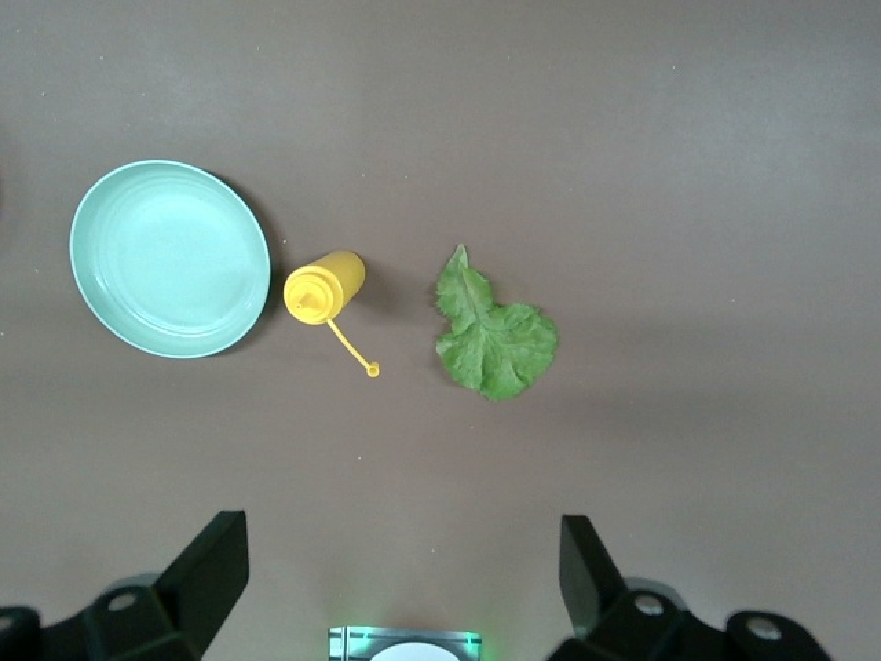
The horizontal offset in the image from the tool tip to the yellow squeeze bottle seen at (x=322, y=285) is 0.08 m to the left.
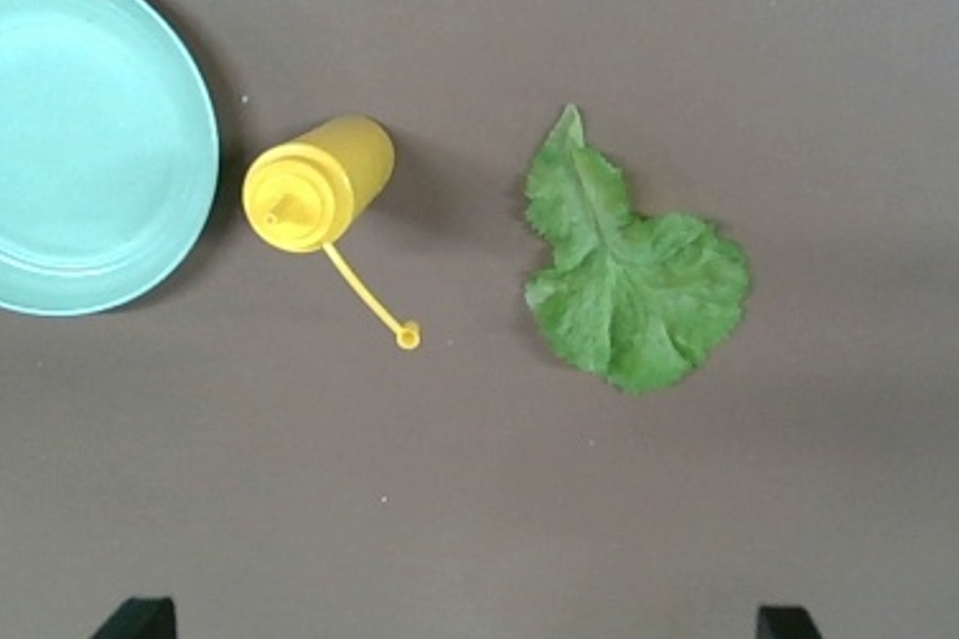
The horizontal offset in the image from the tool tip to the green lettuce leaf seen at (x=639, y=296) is 0.07 m to the right.
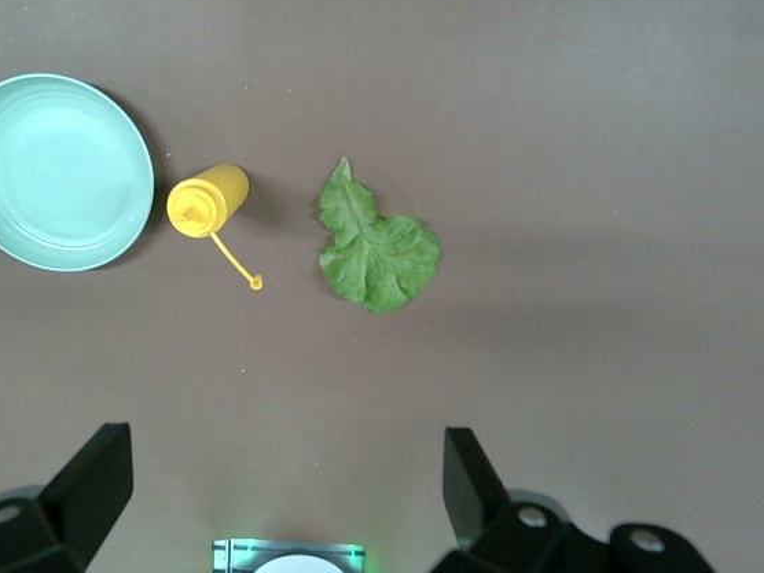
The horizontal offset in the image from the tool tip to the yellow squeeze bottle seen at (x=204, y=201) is 0.08 m to the left.
